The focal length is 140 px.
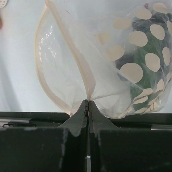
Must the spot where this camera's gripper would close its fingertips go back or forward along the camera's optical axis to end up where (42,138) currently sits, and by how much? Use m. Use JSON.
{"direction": "back", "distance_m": 0.117}

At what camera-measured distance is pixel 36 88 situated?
1.741 ft

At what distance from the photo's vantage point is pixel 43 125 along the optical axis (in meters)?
0.562

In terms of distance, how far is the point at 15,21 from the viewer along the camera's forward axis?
48.3 centimetres

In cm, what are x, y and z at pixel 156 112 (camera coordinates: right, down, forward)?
(17.0, 6.4, 33.3)

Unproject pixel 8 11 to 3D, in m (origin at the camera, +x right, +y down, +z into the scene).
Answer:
(-0.272, -0.262, 0.486)

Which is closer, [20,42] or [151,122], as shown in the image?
[151,122]

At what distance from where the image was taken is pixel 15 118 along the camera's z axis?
67.3 cm

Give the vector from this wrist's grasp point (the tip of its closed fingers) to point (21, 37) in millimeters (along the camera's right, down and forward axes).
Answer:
(-226, -187, 341)

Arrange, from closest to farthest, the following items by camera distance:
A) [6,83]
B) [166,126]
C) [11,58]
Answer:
[166,126] < [11,58] < [6,83]

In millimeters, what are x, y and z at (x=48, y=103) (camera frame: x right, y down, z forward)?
(-140, 65, 520)

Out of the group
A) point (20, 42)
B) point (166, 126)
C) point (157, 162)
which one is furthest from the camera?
point (20, 42)

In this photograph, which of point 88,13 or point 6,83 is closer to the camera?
point 88,13

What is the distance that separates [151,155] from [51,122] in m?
0.544

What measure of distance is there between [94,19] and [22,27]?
272 mm

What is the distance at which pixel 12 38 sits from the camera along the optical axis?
51.5cm

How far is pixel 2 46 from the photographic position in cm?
55.8

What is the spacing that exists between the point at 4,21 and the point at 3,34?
4.7 centimetres

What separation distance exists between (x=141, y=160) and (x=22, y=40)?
549mm

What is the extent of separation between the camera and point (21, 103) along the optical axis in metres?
0.607

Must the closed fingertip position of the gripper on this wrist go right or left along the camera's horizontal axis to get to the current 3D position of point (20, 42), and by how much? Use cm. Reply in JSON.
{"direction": "left", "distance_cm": 23.7}

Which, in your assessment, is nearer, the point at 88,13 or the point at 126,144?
the point at 126,144

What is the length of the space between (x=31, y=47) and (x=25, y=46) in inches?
1.24

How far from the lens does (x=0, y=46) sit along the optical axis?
56.2 cm

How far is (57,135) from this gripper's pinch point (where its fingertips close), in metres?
0.117

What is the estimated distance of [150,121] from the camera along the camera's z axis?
35.7cm

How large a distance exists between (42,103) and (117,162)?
542 mm
